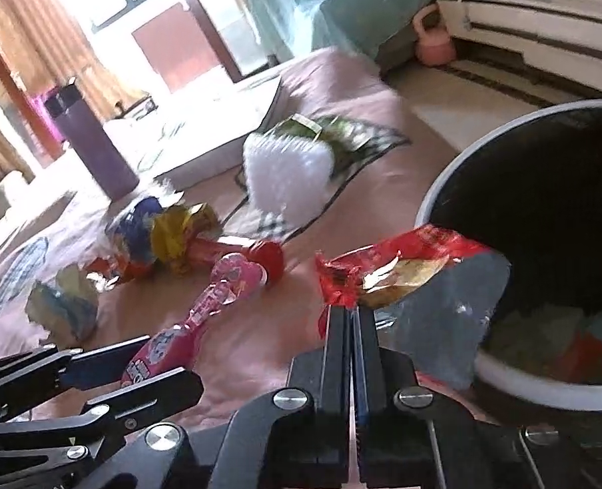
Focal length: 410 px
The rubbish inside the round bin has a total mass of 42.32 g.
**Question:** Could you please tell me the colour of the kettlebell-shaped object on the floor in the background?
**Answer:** The kettlebell-shaped object is pink.

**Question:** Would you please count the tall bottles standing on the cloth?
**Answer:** One bottle

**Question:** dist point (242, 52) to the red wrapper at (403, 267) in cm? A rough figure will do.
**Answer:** Looks like 257 cm.

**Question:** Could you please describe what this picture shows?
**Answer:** A robotic gripper is holding a shiny wrapper beside an open bin, with crumpled packets and other items scattered over a cloth-covered surface.

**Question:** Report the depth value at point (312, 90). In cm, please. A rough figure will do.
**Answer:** 51 cm from the camera.

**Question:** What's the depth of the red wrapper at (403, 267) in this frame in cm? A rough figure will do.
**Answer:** Close to 15 cm.

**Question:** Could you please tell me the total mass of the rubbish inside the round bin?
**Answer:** The rubbish has a total mass of 42.32 g.

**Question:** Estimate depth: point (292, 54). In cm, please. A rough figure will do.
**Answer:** 193 cm.

